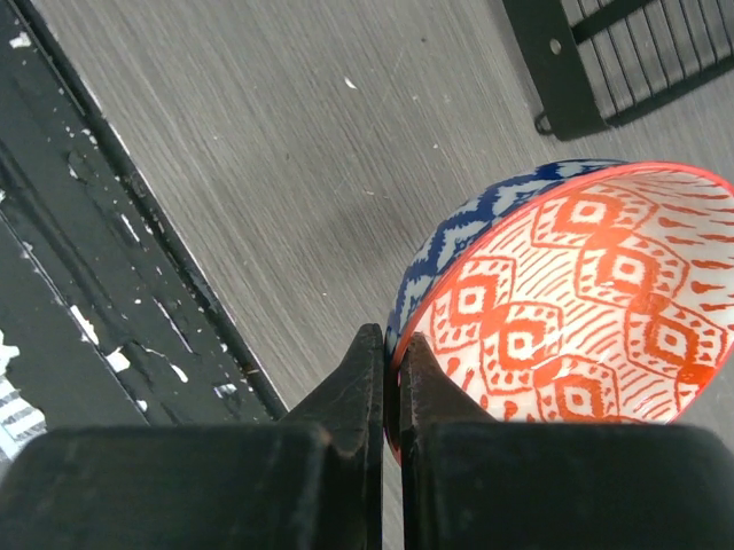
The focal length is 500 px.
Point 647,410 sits 167 mm from the camera.
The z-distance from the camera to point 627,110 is 330 mm.
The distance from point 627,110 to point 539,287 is 227 mm.
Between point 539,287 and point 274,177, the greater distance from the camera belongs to point 274,177.
